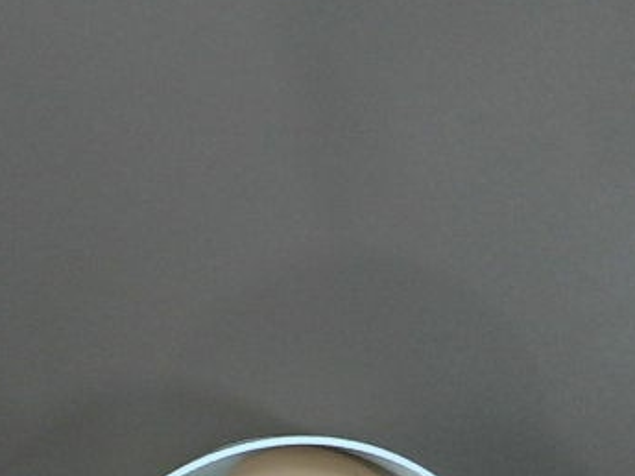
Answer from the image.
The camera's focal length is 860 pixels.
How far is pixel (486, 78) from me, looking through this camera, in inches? I'd say 10.1 inches.
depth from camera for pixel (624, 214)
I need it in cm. 26.3 centimetres or so.
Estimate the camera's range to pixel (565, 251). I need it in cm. It's 26.0 centimetres away.
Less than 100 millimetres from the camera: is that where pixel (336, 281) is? no
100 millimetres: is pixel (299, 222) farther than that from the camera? yes
